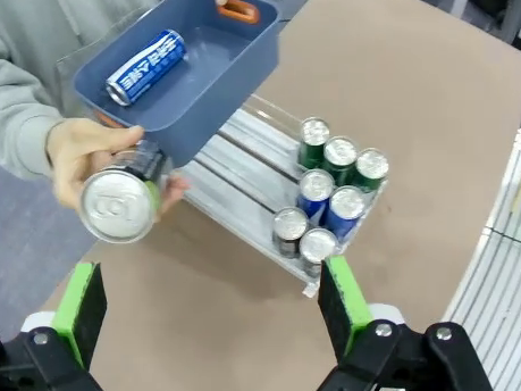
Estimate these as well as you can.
gripper aperture needed for the blue can at (136,76)?
a: 3.4 cm
b: 2.3 cm
c: 1.5 cm
d: 5.1 cm
d

Please tell me how long the blue can at (136,76) is.
a: 29.7 cm
b: 14.2 cm
b

Can you measure the blue bin at (182,118) to the blue can at (136,76)?
a: 9.6 cm
b: 16.2 cm
b

what depth is the blue bin at (182,118) at
a: 30.8 cm
b: 46.9 cm
b

